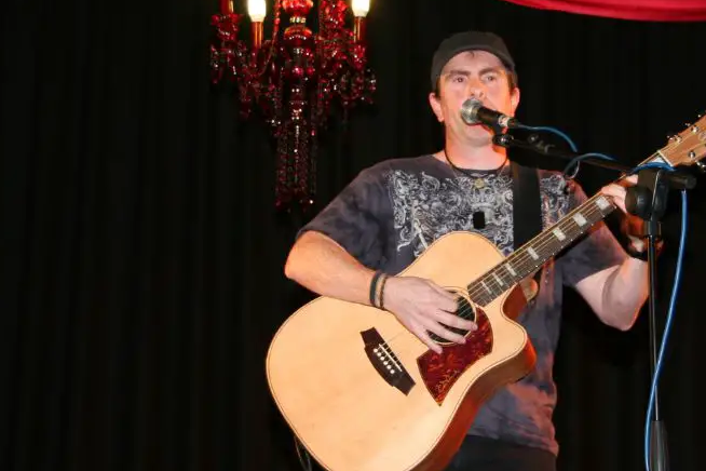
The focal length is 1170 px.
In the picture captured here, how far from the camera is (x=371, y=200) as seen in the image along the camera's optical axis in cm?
297

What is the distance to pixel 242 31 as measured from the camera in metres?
4.75

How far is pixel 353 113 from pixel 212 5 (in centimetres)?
78

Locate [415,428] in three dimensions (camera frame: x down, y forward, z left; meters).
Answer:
(0.43, 2.62, -0.14)

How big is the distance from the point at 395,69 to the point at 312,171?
596 millimetres

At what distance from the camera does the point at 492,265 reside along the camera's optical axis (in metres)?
2.77

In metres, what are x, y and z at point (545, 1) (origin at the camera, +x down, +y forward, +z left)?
(-0.97, 4.75, -0.80)

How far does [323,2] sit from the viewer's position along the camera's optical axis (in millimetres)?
4177

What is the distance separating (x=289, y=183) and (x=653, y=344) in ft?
8.28

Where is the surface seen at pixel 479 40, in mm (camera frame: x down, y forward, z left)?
(-516, 3055, -334)

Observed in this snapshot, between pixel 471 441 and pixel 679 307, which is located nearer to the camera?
pixel 471 441

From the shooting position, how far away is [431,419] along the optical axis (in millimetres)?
2614

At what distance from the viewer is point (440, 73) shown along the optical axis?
311cm

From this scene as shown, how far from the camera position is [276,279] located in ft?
16.0

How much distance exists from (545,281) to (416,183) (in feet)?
1.36

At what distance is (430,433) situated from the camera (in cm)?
259

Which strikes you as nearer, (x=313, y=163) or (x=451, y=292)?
(x=451, y=292)

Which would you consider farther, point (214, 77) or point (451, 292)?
point (214, 77)

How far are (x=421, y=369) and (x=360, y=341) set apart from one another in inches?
7.7

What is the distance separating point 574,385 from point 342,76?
157 centimetres

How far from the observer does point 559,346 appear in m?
4.79
